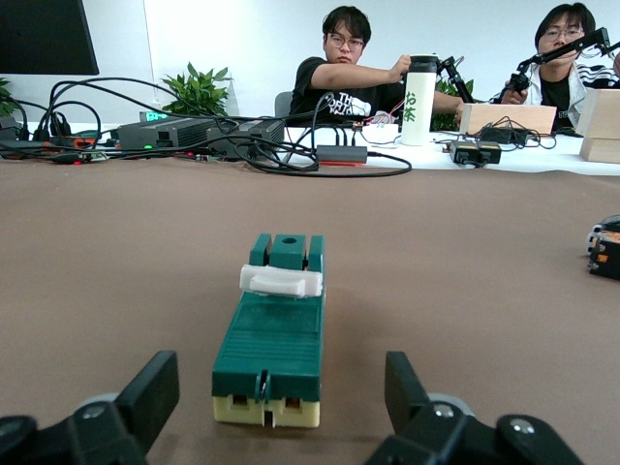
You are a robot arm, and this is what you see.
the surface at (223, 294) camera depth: 25.8 cm
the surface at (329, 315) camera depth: 23.8 cm
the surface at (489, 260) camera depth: 31.6 cm
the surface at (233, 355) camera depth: 15.5 cm
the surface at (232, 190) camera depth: 50.4 cm
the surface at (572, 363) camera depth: 19.8 cm
